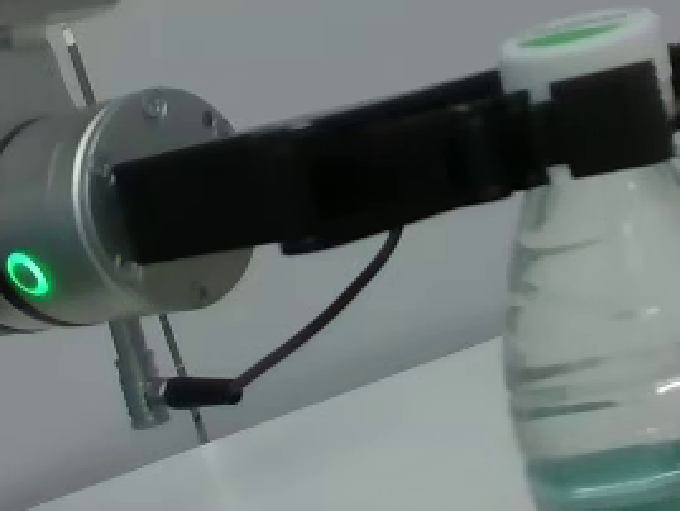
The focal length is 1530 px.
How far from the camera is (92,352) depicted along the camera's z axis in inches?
30.32

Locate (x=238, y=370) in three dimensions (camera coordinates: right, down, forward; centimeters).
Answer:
(-5.3, 6.0, 79.9)

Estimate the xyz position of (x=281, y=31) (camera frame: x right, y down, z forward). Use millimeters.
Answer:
(-29, -112, 760)

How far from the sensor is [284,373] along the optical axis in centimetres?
80.8

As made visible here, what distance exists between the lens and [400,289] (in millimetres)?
807

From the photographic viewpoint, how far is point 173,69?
0.754 m

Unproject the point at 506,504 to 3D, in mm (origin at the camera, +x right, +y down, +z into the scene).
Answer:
(68, 102, 628)

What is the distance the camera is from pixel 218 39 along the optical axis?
2.476 ft

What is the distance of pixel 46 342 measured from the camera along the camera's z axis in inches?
30.22

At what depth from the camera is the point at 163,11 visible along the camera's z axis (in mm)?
745

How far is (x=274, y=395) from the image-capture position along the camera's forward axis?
80.6 cm

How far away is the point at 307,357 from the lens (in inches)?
31.87
